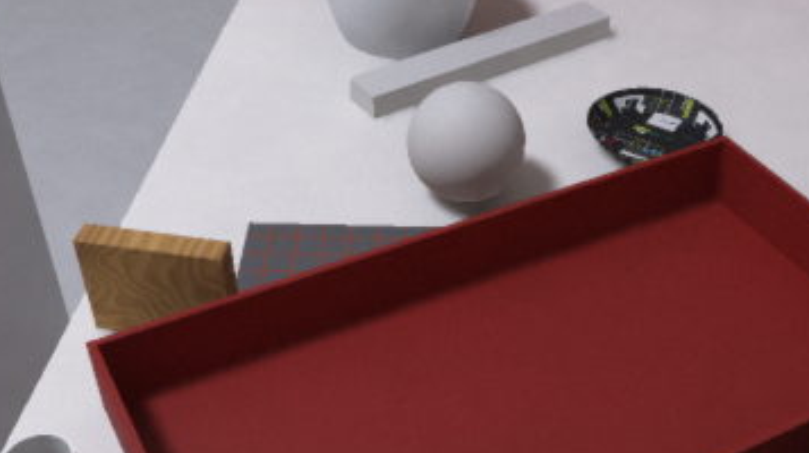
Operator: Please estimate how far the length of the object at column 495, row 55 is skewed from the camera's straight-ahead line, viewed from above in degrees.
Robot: 57
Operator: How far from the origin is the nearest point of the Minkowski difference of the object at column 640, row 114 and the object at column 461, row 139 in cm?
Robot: 6
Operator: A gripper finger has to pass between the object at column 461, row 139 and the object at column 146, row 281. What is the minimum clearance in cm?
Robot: 13
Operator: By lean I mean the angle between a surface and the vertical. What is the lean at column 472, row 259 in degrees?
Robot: 0
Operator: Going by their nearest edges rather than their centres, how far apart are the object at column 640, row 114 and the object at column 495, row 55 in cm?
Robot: 7
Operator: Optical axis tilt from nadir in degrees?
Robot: 52
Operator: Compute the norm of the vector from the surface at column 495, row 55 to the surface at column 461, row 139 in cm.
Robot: 16
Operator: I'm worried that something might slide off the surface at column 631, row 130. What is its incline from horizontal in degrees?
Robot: 0
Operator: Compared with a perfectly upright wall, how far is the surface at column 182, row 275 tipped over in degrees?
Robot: 0
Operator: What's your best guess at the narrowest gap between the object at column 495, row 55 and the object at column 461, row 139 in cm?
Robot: 6
